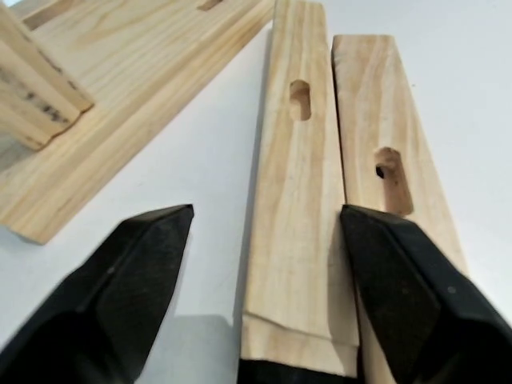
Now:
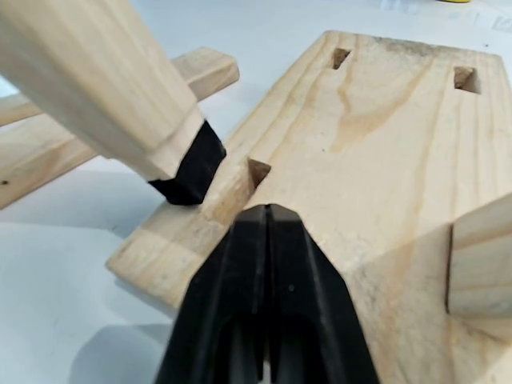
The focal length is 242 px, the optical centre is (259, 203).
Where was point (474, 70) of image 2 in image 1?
out of view
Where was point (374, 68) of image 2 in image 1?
out of view
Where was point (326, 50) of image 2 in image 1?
out of view
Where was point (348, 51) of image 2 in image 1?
out of view
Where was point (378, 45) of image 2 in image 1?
out of view
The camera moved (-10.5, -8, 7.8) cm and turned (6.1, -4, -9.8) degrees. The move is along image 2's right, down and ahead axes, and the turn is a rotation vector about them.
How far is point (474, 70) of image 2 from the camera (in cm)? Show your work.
Match in image 1: out of view, so can't triangulate
Depth ≈ 15.9 cm
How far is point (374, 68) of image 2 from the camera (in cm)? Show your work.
Match in image 1: out of view, so can't triangulate
Depth ≈ 16.4 cm
